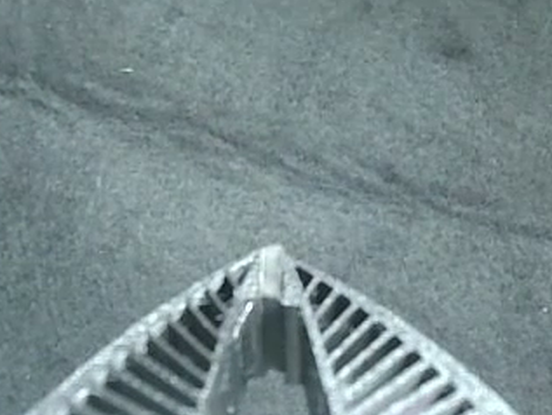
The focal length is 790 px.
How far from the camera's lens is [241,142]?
0.685ft

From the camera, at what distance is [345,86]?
222 mm

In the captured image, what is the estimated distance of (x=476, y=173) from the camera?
216mm

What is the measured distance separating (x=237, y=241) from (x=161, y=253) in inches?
0.73

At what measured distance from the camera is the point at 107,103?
0.684 ft

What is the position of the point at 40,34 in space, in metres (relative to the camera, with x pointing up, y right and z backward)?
(0.046, -0.062, -0.215)

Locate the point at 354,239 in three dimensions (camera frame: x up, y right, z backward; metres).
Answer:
(-0.008, 0.020, -0.202)

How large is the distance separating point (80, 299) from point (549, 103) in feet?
0.469

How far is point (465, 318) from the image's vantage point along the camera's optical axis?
0.198 m

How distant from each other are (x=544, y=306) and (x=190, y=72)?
0.369 ft

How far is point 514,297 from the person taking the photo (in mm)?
202

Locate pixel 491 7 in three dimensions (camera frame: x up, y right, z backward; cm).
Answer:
(6.3, 6.8, -24.4)

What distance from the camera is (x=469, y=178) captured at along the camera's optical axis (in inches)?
8.48

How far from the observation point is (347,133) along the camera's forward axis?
21.5 centimetres

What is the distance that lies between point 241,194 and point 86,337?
0.164ft

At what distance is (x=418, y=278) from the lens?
200 millimetres

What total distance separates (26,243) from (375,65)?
0.105 metres

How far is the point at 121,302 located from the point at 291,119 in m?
0.066
